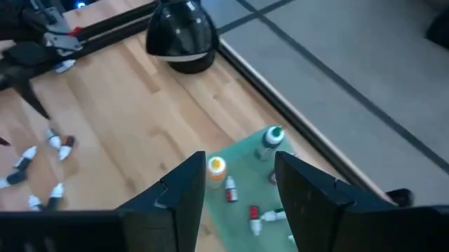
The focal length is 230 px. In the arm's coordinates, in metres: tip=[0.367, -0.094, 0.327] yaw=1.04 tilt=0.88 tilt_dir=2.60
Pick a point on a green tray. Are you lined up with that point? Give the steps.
Green tray: pixel (248, 170)
Going straight down, the gripper lands at: (226, 231)
Offset right in the image ≈ 0.045 m
Offset up in the image ≈ 0.113 m
Image right, in the arm's axes = (cos(yaw), sin(yaw)) = (cos(1.04), sin(1.04)) = (0.506, 0.862)
Image up, in the arm's axes = (-sin(yaw), cos(yaw)) = (-0.862, 0.506)
Move = offset right × image right + offset up × image up = 0.045 × (0.506, 0.862) + 0.113 × (-0.862, 0.506) = (-0.075, 0.096) m
New position = tip + move = (0.367, -0.094) + (-0.075, 0.096) = (0.292, 0.002) m
Length of the move = √((-0.075)² + 0.096²) = 0.122 m
Lined up (within 0.02 m)? 0.122 ≥ 0.02, so no
